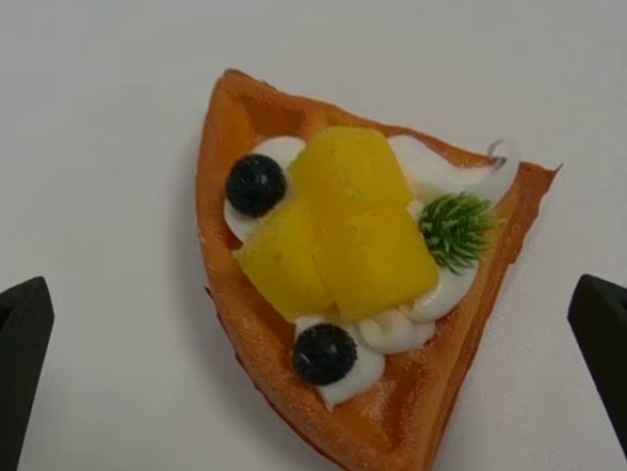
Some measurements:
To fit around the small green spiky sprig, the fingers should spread 0.016 meters.
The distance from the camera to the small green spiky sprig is 0.146 meters.
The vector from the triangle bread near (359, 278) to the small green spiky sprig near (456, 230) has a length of 0.025 meters.
